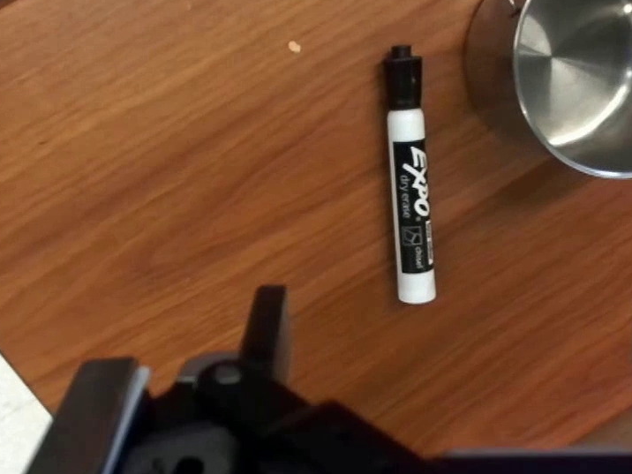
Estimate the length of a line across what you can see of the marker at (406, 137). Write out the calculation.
Real size ≈ 11.9 cm
Edge pixels: (400, 45), (417, 303)
Size in the image = √((417 - 400)² + (303 - 45)²) = 259 px
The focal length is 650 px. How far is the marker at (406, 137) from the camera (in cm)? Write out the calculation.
Depth = focal length × real size / size in the image = 650 × 11.9 / 259 = 29.9 cm
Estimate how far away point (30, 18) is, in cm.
26.7
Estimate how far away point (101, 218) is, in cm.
29.2
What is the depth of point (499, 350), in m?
0.344
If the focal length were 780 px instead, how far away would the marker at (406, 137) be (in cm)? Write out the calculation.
Depth = focal length × real size / size in the image = 780 × 11.9 / 259 = 35.8 cm
